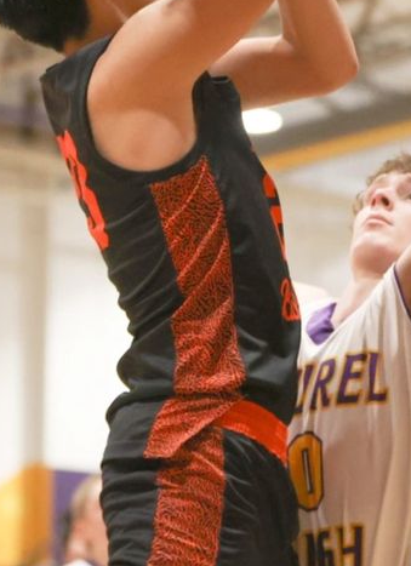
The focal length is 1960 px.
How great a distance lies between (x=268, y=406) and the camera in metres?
3.48

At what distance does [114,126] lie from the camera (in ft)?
11.4

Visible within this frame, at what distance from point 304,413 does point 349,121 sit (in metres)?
13.9

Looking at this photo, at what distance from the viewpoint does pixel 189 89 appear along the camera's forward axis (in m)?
3.43

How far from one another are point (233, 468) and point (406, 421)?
1.52 feet

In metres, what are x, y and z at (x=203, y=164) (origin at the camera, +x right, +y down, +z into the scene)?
(0.00, -0.21, 3.49)

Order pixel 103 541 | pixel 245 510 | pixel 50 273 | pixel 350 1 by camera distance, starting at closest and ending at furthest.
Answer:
pixel 245 510
pixel 103 541
pixel 350 1
pixel 50 273

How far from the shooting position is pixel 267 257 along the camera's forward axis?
138 inches

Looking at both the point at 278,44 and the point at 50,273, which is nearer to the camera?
the point at 278,44

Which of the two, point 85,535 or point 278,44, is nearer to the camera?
point 278,44

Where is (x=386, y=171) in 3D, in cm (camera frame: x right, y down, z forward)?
(38, -23, 408)

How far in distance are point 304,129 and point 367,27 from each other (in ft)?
3.60

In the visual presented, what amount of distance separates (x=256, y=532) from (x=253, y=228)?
1.76ft

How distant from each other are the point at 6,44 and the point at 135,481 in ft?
49.9

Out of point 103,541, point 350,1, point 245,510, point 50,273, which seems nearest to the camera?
point 245,510

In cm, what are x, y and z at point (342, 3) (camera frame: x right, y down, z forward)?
(116, -238, 1651)

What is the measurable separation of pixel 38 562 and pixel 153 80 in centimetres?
1761

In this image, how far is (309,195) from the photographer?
23326 millimetres

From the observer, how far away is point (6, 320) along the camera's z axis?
68.3 ft

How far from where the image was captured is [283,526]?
3519 mm

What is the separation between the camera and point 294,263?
23.1 metres

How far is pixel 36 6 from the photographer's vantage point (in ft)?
11.8

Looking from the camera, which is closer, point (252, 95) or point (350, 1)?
point (252, 95)
